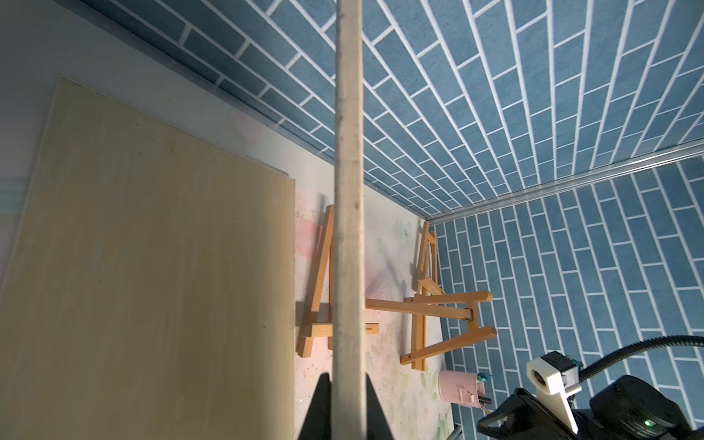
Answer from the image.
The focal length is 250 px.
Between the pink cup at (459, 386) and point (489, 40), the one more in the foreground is point (489, 40).
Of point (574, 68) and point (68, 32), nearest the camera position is point (68, 32).
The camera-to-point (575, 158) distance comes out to 67 cm.
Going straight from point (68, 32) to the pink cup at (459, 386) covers 108 cm.
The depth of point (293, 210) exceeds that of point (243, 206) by 8 cm.
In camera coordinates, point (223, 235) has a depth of 35 cm.
